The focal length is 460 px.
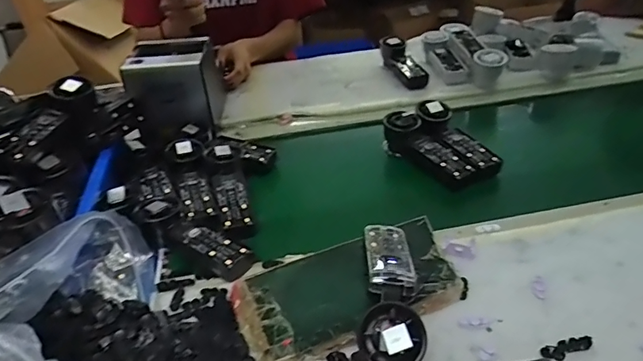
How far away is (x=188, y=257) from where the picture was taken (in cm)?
55.6

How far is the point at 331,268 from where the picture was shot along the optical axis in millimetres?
498

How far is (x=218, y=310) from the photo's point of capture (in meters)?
0.486

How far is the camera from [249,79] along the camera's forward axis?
102.5 centimetres

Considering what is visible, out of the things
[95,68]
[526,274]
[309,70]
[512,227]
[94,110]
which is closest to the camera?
[526,274]

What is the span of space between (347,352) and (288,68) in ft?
2.343

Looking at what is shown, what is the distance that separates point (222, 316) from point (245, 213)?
6.42 inches

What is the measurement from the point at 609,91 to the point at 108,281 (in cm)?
98.7

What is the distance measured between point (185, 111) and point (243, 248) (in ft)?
1.054

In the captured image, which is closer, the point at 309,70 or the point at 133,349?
the point at 133,349

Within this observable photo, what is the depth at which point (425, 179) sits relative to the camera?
2.294 ft

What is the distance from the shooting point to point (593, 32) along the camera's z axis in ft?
3.138

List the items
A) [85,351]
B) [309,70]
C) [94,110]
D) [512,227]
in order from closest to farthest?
[85,351] → [512,227] → [94,110] → [309,70]

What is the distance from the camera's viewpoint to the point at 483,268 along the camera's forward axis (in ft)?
1.664

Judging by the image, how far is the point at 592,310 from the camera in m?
0.446

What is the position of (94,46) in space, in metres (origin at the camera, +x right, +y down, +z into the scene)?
(-0.781, -0.459, 1.575)

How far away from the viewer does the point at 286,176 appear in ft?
2.815

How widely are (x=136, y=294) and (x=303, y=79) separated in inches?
24.86

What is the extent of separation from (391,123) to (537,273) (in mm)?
317

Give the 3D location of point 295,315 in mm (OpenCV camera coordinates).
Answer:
(-26, 134, 457)

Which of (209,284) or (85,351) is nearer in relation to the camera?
(85,351)

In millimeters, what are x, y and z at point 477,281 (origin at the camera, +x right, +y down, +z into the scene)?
(167, 108, 492)

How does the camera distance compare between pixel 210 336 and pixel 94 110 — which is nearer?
pixel 210 336
